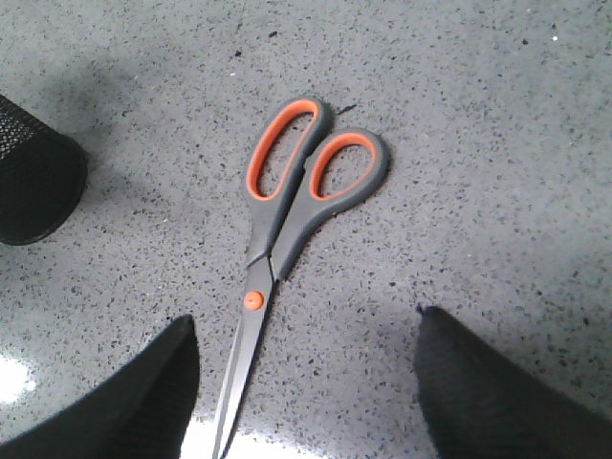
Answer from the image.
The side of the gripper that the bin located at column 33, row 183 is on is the left.
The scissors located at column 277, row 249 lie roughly 13.4cm from the fingertips.
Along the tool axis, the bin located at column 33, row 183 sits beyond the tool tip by 18.6cm.
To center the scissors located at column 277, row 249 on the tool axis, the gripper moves 1.6cm to the left and 3.1cm down.
